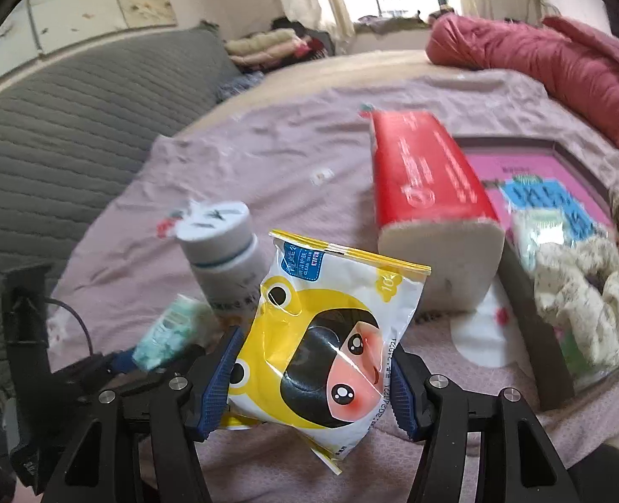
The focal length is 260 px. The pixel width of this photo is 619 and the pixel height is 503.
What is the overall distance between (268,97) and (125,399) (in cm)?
95.9

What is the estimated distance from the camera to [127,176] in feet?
2.067

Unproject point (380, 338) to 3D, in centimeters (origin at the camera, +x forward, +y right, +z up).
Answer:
(9.8, 2.9, -3.5)

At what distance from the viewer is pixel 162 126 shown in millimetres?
794

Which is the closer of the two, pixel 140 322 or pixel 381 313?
pixel 381 313

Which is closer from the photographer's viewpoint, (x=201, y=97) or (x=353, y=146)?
(x=353, y=146)

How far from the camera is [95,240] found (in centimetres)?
39.3

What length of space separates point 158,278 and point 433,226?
11.06 inches

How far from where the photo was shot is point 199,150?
547 millimetres

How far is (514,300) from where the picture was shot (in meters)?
0.148

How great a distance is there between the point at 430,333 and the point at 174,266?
267mm

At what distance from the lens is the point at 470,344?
145 millimetres

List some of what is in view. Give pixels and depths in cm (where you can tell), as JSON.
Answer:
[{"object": "pink floor", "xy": [548, 172]}, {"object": "red tissue pack", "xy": [425, 176], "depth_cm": 14.4}]

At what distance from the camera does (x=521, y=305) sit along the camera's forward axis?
13.7 cm

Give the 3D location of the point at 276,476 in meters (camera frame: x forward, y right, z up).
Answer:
(0.120, -0.022, -0.143)

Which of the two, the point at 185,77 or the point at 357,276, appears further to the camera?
the point at 185,77

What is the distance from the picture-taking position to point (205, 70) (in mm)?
1103

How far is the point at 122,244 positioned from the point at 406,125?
444mm
